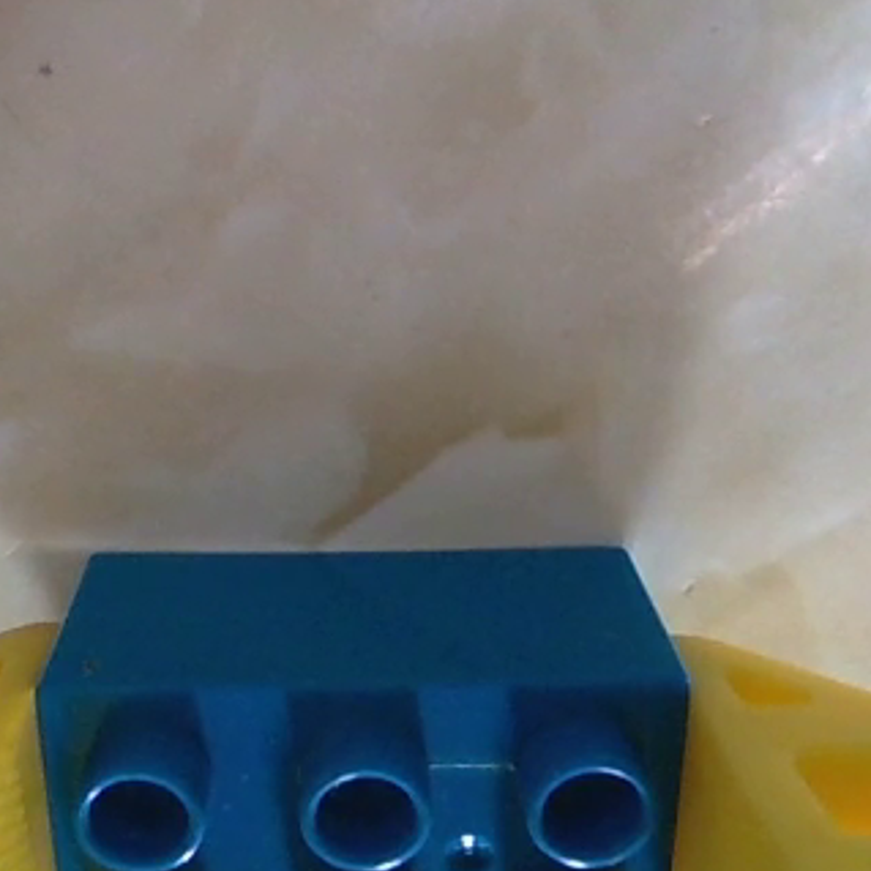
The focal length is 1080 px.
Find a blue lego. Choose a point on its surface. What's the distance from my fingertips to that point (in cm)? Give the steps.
Where the fingertips would meet: at (365, 690), depth ≈ 9.4 cm
Blue lego: at (304, 746), depth ≈ 7.8 cm
Forward = object depth − fingertip depth = 7.8 − 9.4 = -1.6 cm
Right of the fingertips ≈ -0.5 cm
Down from the fingertips ≈ -0.2 cm
Straight-line distance = √(forward² + right² + down²) = √((-1.6)² + (-0.5)² + (-0.2)²) = 1.7 cm
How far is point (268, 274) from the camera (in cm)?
8.8
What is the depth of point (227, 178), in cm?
8.6
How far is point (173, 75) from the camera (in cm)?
8.3
